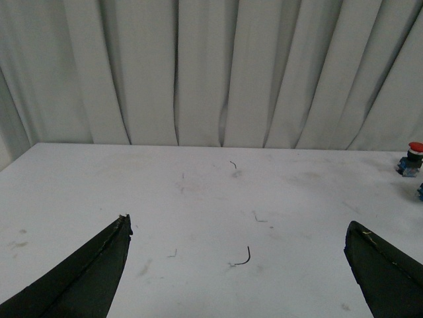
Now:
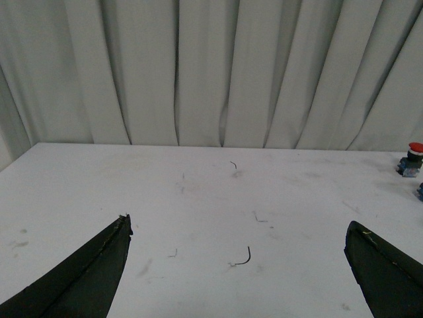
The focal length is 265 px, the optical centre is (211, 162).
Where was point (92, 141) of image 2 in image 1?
[92, 141]
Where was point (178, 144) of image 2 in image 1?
[178, 144]
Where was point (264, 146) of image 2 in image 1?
[263, 146]
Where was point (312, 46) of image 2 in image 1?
[312, 46]
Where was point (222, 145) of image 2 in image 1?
[222, 145]
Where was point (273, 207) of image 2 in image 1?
[273, 207]
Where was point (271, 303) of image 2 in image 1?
[271, 303]
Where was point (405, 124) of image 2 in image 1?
[405, 123]
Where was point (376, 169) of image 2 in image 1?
[376, 168]
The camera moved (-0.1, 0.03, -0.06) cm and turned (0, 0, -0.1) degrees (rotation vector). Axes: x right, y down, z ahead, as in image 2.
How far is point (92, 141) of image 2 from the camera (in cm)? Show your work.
Match in image 1: (92, 141)
Lens distortion: small
With the camera's turn undone = (92, 141) rotated by (0, 0, 0.1) degrees = (92, 141)
Disparity in x = 92 - 92 = 0 px, too small to triangulate
Estimated depth ≈ 68.4 cm
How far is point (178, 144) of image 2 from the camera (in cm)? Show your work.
Match in image 1: (178, 144)
Lens distortion: small
With the camera's turn undone = (178, 144) rotated by (0, 0, 0.1) degrees = (178, 144)
Disparity in x = 178 - 178 = 0 px, too small to triangulate
Estimated depth ≈ 69.0 cm
